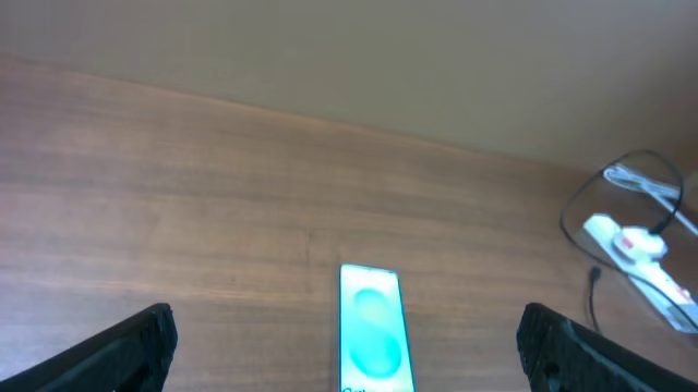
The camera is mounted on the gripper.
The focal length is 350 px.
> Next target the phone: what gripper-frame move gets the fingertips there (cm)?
right: 2 cm, down: 20 cm, forward: 16 cm
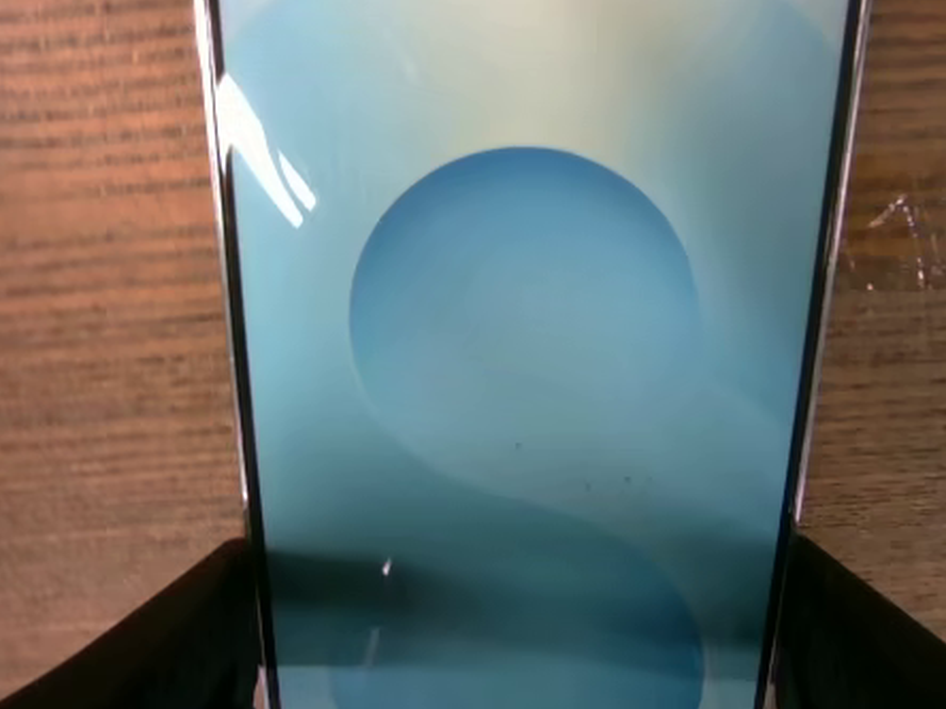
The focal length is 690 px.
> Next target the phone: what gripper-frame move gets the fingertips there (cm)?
right: 0 cm, up: 6 cm, forward: 1 cm
